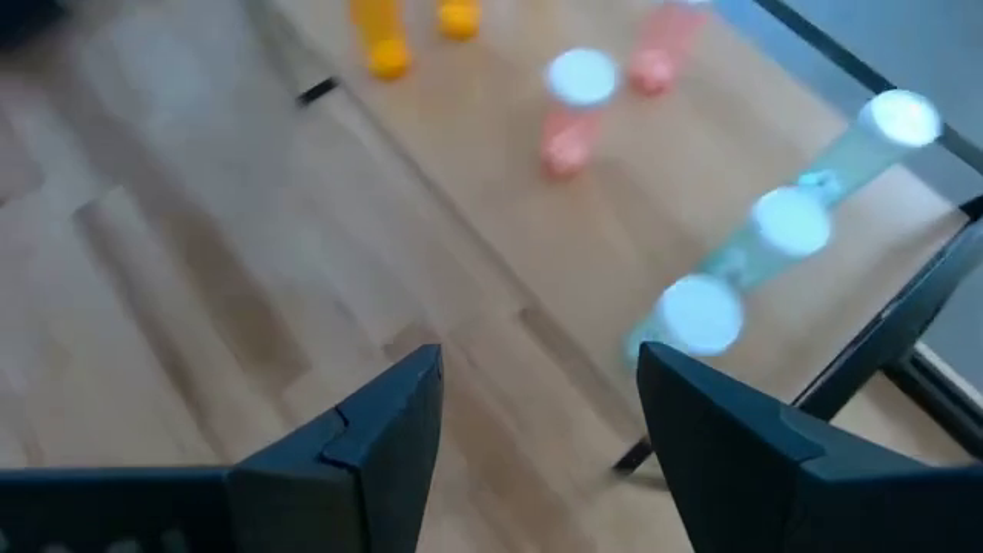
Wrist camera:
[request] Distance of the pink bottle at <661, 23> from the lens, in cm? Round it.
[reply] 23 cm
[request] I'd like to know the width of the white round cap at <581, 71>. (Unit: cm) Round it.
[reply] 3 cm
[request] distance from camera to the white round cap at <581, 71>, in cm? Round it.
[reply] 20 cm
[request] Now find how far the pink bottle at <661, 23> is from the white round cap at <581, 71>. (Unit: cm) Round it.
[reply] 6 cm
